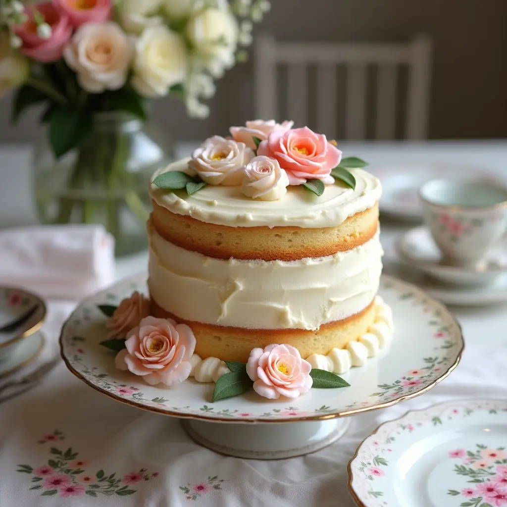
[request] Tell which is farther away: the layered sponge cake or the glass vase.
[reply] the glass vase
[request] Tell which is farther away: point (266,345) or point (59,183).
[reply] point (59,183)
[request] Guess how far point (164,344) is from the lens. Round it. Write numbers in words.
[reply] seventy-eight centimetres
[request] Could you tell me how far apart the glass vase near (103,178) and point (266,345) really are? Round it. Write numbers in words.
[reply] thirty-eight centimetres
[request] How long would a straight line from the layered sponge cake near (266,257) to point (192,195) be? Round it. Write numbers in words.
[reply] seven centimetres
[request] Estimate depth: point (192,195). Round it. Write numbers in words.
[reply] seventy-eight centimetres
[request] What's the distance between point (59,183) and point (164,344)? Round it. Write numbers in words.
[reply] thirty-eight centimetres
